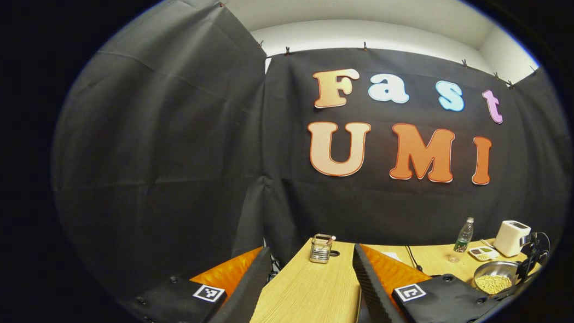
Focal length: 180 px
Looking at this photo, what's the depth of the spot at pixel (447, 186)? 60.1 centimeters
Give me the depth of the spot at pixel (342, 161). 83.0 centimeters
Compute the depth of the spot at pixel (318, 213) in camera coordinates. 88.0 centimeters
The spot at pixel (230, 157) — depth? 69.3 centimeters
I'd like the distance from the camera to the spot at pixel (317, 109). 90.7 centimeters
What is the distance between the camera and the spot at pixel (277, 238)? 90.9 centimeters
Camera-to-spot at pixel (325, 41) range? 96.6 centimeters
